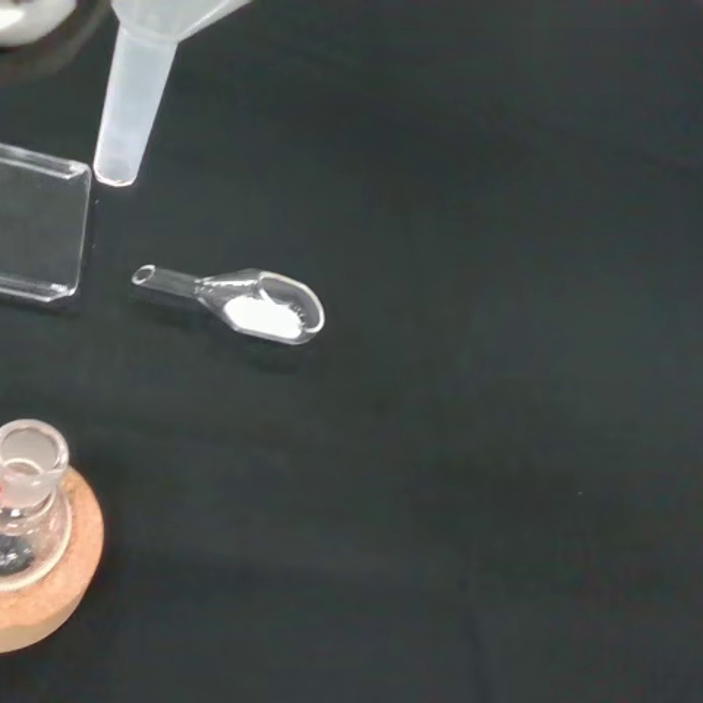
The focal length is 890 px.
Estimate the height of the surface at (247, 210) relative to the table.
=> 0.0 cm
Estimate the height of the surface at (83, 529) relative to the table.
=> 2.9 cm
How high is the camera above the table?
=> 37.0 cm
